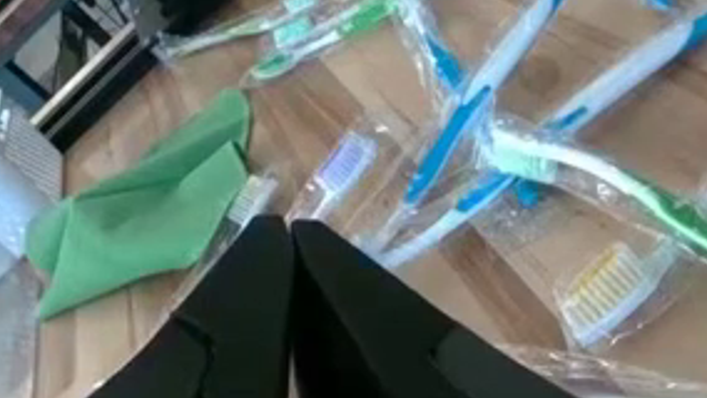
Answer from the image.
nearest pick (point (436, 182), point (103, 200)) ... point (436, 182)
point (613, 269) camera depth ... 0.278m
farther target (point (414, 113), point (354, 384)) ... point (414, 113)
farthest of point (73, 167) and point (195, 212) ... point (73, 167)
